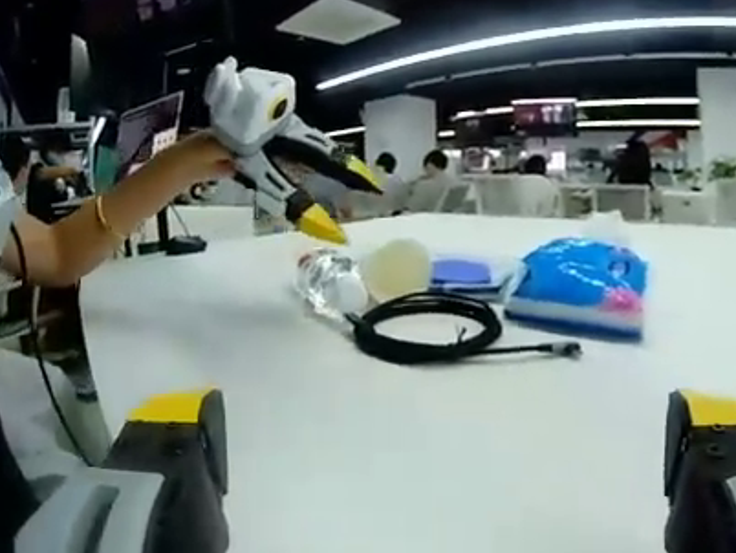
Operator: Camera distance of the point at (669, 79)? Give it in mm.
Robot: 3719 millimetres
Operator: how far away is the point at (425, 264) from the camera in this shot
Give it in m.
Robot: 0.400 metres
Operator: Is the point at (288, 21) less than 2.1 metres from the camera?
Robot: No
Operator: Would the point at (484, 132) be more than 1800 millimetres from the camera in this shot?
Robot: Yes
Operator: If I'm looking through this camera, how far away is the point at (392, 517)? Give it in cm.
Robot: 14.3 centimetres
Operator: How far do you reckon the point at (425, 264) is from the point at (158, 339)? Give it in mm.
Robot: 283 millimetres
